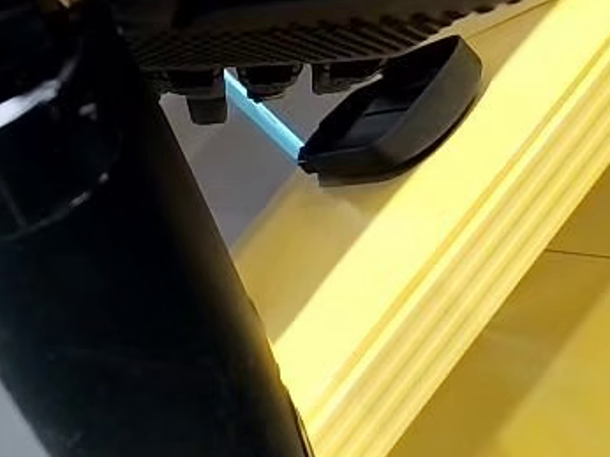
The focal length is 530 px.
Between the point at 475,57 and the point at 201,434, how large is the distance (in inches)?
17.23

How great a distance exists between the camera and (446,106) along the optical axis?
414 mm

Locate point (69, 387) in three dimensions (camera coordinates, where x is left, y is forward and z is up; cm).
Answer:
(2.9, 6.4, -2.0)

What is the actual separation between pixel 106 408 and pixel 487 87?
0.414 metres

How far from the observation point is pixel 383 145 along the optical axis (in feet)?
1.355

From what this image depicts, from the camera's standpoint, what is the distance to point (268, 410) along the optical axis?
80mm

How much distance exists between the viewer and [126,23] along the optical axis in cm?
5.9

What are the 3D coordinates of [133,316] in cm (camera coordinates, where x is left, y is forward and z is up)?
(2.1, 6.3, -1.1)

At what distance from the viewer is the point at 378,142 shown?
415mm

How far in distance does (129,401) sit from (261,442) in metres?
0.022

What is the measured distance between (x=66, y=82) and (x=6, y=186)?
0.013 m

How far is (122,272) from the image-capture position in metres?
0.060

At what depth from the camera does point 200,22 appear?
0.199 ft

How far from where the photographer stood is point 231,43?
0.067 m

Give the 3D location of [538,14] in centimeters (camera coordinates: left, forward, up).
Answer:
(-17.8, 44.4, 16.7)

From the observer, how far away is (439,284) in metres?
0.302
